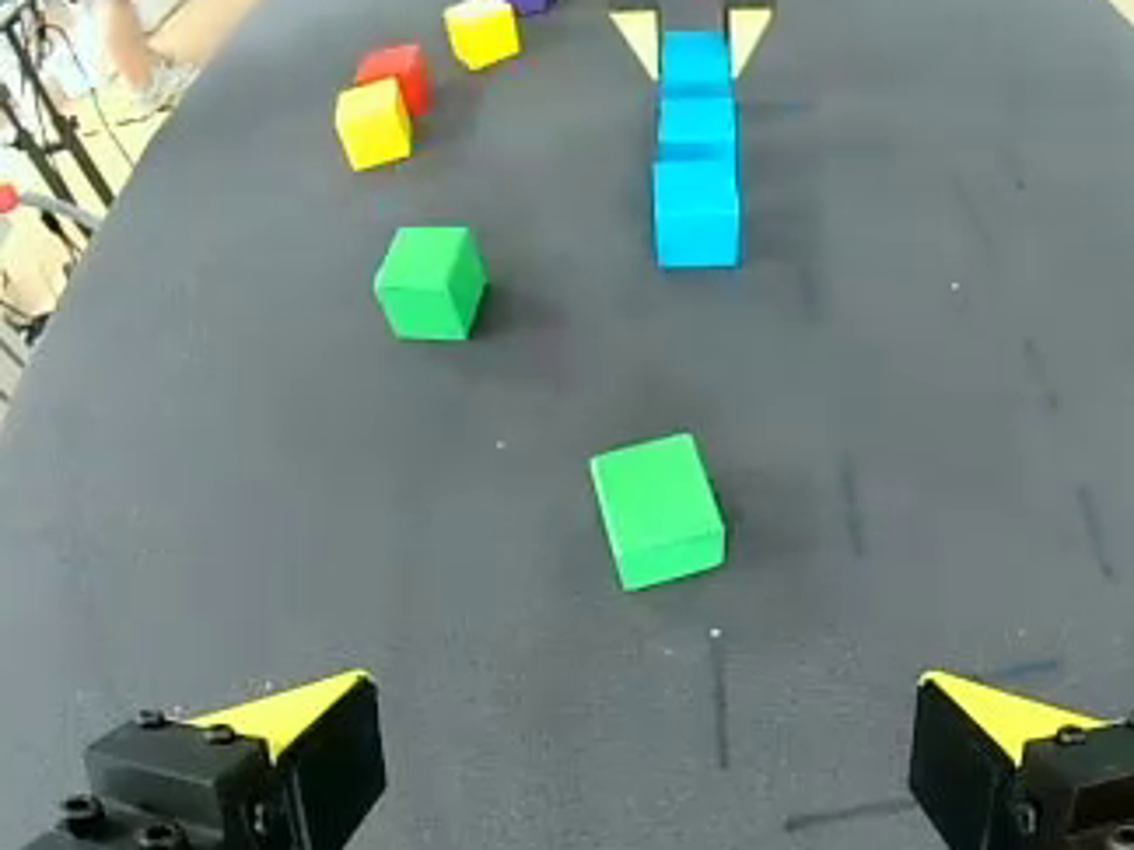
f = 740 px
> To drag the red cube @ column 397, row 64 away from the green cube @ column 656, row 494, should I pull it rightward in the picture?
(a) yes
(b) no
b
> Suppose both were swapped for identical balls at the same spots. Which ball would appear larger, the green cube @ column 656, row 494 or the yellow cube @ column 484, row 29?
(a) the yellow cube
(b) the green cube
b
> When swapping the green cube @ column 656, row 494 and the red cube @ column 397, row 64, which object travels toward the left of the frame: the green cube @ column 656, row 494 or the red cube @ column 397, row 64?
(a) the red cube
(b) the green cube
b
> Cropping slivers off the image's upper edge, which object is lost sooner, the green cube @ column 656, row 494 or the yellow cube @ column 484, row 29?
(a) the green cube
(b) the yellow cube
b
